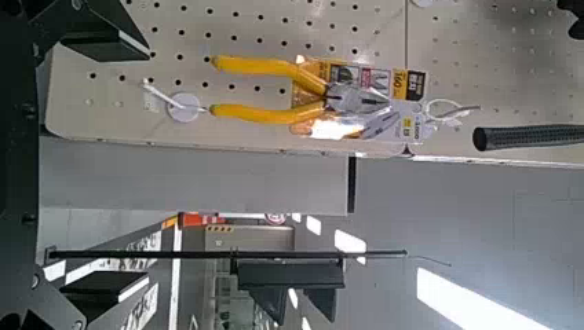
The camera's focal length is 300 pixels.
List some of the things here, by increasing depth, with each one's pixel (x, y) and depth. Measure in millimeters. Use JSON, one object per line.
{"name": "yellow handled pliers", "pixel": [340, 98], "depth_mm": 263}
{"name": "white round security tag", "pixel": [189, 110], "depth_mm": 325}

